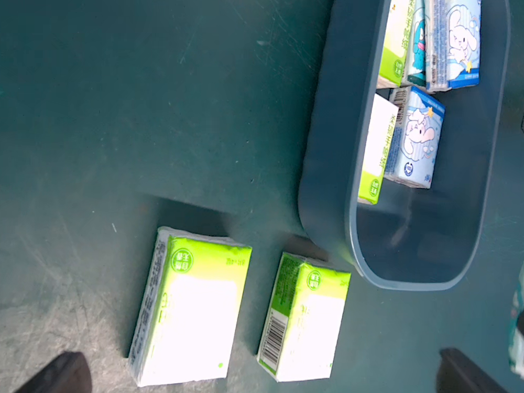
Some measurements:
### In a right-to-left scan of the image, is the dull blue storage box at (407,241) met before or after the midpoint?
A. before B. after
A.

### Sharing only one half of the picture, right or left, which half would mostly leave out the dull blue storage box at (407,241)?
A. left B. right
A.

